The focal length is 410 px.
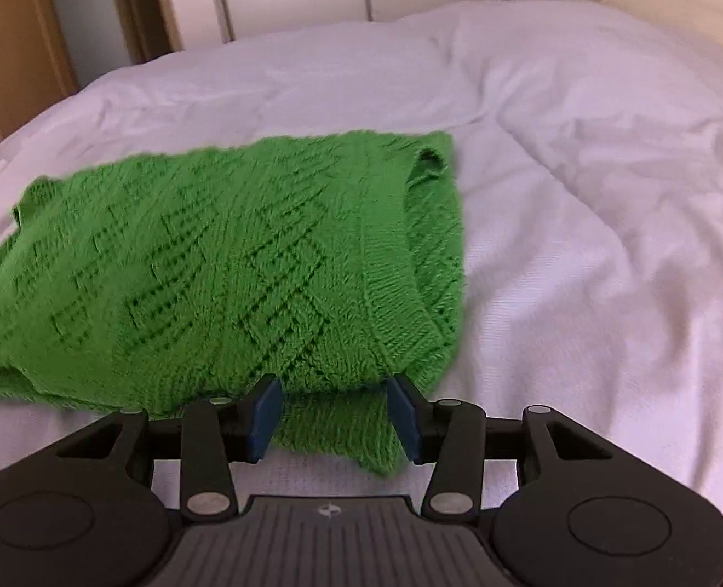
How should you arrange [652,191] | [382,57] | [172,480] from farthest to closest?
[382,57], [652,191], [172,480]

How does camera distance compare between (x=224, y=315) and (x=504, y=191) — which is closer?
(x=224, y=315)

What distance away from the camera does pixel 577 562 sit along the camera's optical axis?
0.043m

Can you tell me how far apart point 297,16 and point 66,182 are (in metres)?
1.920

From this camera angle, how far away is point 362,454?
0.502ft

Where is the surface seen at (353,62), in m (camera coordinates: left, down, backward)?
(0.010, -0.417, -0.661)

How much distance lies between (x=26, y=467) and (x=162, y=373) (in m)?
0.122

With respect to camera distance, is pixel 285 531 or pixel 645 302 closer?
pixel 285 531

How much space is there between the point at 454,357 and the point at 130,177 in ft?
0.982

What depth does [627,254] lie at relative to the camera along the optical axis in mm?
229

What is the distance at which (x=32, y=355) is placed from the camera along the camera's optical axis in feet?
0.591

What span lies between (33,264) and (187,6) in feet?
6.794

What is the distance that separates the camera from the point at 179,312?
0.632ft

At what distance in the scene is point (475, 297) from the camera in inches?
8.29

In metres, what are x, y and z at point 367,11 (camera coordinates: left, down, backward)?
(-0.053, -1.421, -1.726)

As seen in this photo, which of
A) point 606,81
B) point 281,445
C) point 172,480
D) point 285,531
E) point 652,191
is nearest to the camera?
point 285,531

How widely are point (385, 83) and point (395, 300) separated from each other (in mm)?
467

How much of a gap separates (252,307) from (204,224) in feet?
0.242

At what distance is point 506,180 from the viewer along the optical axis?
298mm

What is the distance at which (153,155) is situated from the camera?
332 millimetres

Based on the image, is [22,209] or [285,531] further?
[22,209]

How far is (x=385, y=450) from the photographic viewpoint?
0.507ft

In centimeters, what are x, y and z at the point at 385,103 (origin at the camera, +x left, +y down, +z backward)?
(-3.3, -24.3, -49.0)
